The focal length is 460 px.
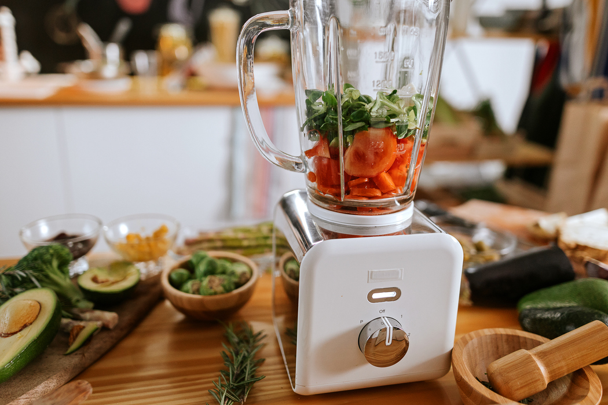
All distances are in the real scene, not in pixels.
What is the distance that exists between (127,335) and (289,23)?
550mm

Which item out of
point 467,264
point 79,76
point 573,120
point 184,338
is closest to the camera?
point 184,338

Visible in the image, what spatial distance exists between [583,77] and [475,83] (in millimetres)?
901

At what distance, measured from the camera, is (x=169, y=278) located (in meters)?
0.79

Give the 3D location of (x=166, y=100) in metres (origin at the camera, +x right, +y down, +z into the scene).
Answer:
(-0.58, -0.43, 1.96)

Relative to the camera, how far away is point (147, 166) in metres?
2.04

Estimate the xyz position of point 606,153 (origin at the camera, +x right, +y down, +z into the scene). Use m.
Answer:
(1.15, -0.19, 1.75)

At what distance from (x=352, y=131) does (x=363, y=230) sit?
13 centimetres

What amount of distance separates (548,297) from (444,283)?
303 mm

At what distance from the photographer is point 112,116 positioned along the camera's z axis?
6.40 feet

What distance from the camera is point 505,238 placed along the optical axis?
104cm

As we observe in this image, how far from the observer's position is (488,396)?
0.55m

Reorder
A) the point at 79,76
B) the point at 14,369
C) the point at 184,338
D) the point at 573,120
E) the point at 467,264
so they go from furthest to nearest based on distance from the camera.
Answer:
the point at 79,76, the point at 573,120, the point at 467,264, the point at 184,338, the point at 14,369

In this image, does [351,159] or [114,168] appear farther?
[114,168]

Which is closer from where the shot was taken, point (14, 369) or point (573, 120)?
point (14, 369)

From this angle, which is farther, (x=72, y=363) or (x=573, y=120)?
(x=573, y=120)

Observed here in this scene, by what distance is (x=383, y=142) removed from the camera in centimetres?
61

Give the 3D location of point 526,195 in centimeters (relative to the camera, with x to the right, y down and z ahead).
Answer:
(116, -4, 242)

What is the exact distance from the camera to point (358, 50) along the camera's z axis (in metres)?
0.65

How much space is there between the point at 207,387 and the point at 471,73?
8.89 feet

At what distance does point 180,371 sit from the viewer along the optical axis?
0.68 m

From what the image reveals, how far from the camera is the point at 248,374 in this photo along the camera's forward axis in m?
0.65

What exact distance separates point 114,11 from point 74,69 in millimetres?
359
